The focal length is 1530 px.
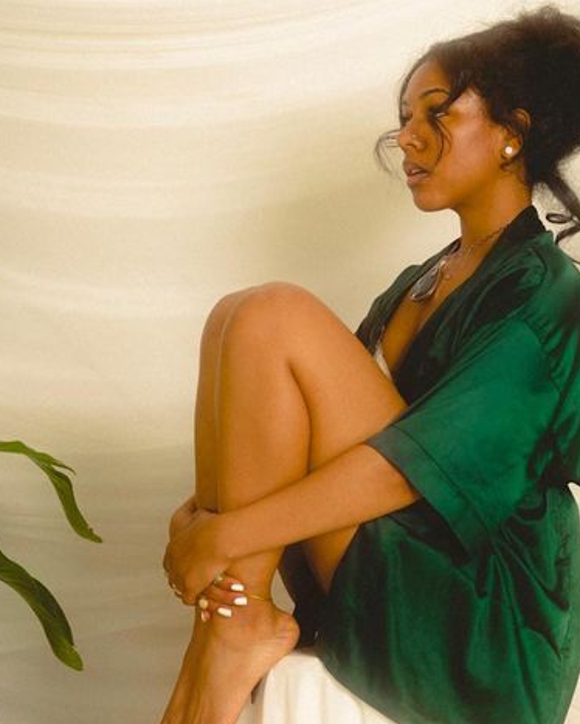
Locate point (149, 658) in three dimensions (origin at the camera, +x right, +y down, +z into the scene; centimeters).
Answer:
(-21, 44, 227)

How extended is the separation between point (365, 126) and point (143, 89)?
0.33m

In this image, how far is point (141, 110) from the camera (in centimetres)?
225

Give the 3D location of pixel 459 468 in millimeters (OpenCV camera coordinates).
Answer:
(172, 108, 1545)

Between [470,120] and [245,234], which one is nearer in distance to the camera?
[470,120]

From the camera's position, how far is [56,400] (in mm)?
2280

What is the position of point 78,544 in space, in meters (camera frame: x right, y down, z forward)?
(-0.31, 0.27, 2.28)

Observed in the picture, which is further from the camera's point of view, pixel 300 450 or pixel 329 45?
pixel 329 45

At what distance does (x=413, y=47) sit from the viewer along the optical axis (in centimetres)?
220

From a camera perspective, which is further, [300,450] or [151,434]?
[151,434]

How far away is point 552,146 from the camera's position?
175 centimetres

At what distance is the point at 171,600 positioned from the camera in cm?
226

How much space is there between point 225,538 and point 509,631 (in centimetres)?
31

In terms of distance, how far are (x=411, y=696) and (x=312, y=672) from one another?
10cm

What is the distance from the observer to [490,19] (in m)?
2.17

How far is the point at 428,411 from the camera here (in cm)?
155

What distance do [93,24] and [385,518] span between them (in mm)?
1001

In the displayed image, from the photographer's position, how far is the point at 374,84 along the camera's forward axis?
7.26 feet

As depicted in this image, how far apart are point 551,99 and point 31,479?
999 millimetres

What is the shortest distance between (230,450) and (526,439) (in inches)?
12.1

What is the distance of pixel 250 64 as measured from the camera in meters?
2.22
